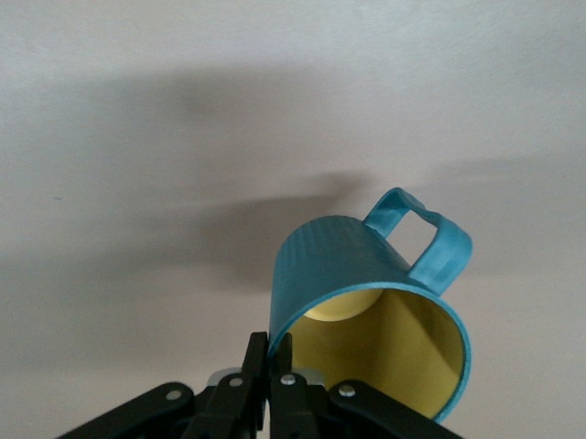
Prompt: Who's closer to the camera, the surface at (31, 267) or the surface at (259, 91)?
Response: the surface at (259, 91)

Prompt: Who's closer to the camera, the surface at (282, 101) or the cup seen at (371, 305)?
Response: the cup seen at (371, 305)

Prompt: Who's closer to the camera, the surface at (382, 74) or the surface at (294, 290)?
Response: the surface at (294, 290)

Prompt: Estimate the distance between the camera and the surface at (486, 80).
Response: 0.23 m

